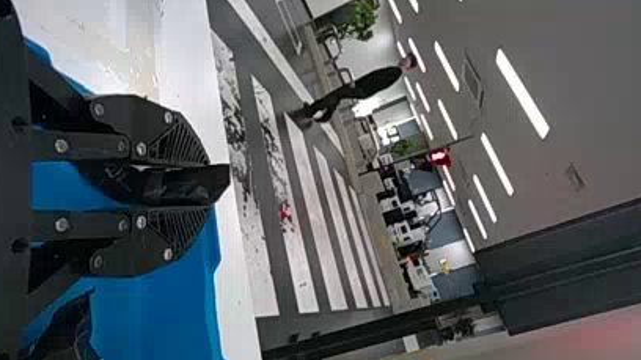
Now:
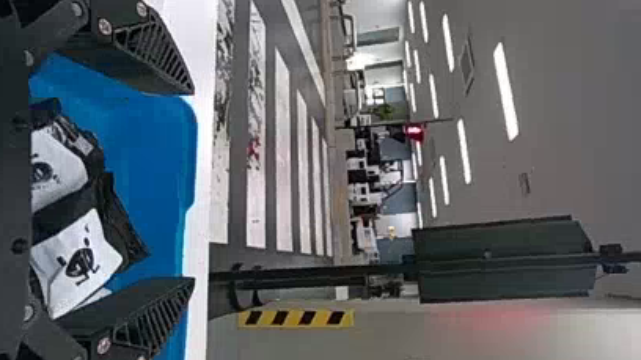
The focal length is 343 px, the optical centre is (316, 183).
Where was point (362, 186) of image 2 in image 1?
[401, 225]
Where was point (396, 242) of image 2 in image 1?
[453, 275]
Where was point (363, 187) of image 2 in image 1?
[403, 226]
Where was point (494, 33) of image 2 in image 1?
[490, 44]
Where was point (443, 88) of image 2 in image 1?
[455, 109]
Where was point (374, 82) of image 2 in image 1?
[385, 122]
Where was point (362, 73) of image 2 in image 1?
[371, 117]
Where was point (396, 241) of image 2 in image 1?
[452, 274]
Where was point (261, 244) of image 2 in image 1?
[314, 308]
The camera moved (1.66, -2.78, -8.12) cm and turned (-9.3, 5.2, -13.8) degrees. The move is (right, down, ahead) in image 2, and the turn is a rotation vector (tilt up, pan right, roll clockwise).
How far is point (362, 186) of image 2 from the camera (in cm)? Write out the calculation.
In image 1: (401, 225)
Lens distortion: small
Without the rotation = (401, 225) rotated by (9.3, -5.2, 13.8) degrees = (363, 184)
Disparity in y = 184 − 186 = -2 px, too small to triangulate
Depth by eye ≈ 820.1 cm
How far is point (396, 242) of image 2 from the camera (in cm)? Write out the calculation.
In image 1: (453, 275)
Lens distortion: small
Without the rotation = (453, 275) rotated by (9.3, -5.2, 13.8) degrees = (397, 240)
Disparity in y = 240 − 242 = -2 px, too small to triangulate
Depth by eye ≈ 836.4 cm
